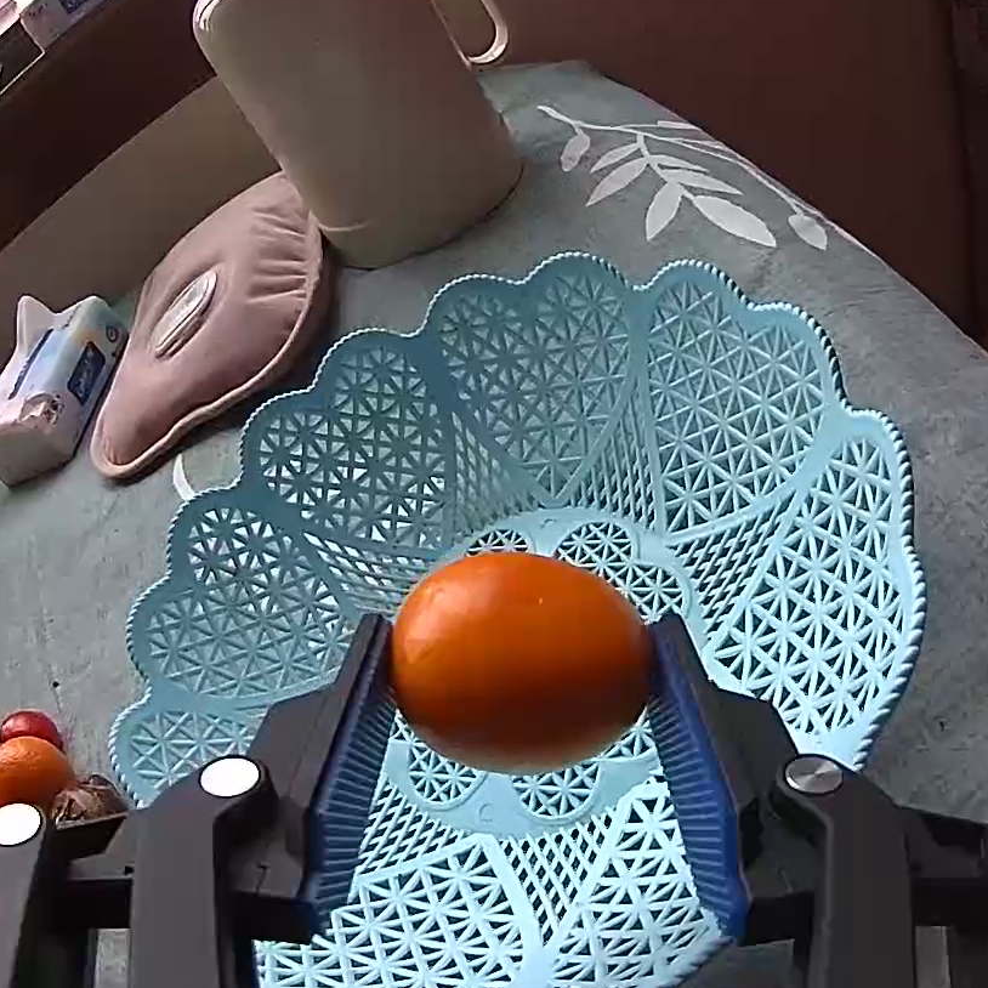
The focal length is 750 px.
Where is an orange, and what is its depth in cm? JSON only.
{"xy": [520, 664], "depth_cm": 10.4}
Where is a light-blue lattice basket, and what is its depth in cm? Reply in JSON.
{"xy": [668, 435], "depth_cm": 22.0}
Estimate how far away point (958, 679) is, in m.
0.147
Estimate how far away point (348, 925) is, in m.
0.151
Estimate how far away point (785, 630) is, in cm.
16.8
